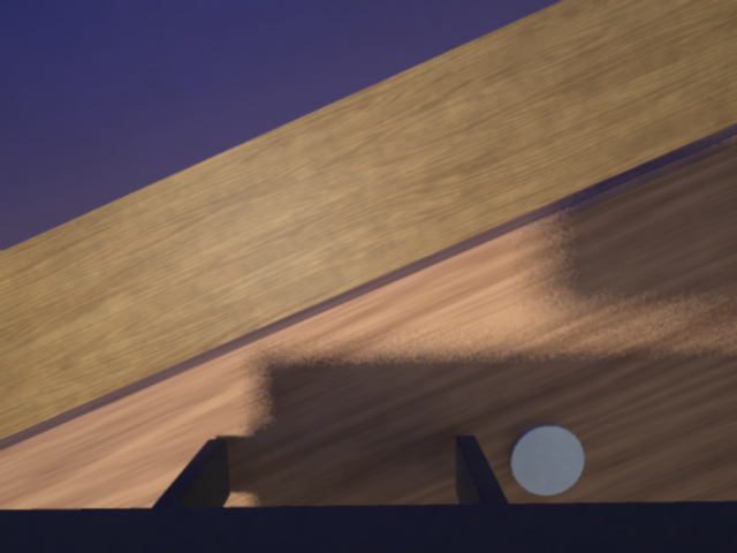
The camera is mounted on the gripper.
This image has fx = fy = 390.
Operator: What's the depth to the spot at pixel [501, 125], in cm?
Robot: 92.1
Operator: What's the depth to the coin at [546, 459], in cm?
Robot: 9.7
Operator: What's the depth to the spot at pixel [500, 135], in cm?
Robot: 92.3
